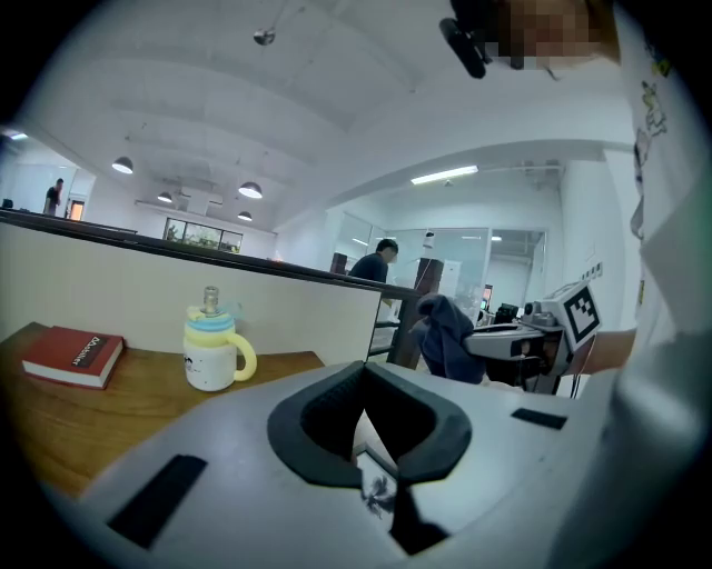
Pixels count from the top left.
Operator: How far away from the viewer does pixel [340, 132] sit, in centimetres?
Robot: about 235.8 cm
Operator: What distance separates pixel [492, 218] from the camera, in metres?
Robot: about 2.323 m
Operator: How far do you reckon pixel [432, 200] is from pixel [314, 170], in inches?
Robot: about 104.8 in
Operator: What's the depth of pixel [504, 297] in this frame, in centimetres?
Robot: about 325.1 cm
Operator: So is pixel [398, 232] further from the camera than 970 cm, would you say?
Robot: no
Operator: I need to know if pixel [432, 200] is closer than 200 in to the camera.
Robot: yes
